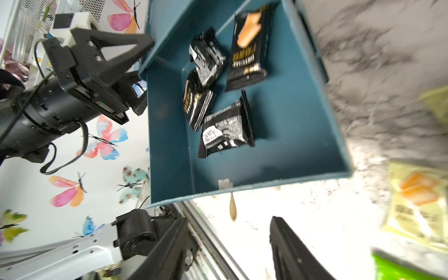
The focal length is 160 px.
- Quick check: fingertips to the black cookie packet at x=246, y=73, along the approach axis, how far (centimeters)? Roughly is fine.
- Looks like 10 centimeters.
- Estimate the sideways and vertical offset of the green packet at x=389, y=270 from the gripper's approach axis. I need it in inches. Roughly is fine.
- It's 7 inches right and 4 inches down in the gripper's frame.
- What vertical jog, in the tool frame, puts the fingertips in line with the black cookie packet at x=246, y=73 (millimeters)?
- You'd move 73 millimeters up.
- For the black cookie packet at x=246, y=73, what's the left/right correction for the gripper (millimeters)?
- It's 19 millimeters right.
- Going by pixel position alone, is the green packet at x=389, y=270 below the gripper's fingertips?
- Yes.
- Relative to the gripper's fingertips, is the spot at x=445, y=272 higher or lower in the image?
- In the image, the spot at x=445, y=272 appears lower than the gripper's fingertips.
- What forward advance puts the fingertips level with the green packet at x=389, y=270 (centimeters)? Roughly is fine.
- 3 centimeters forward.
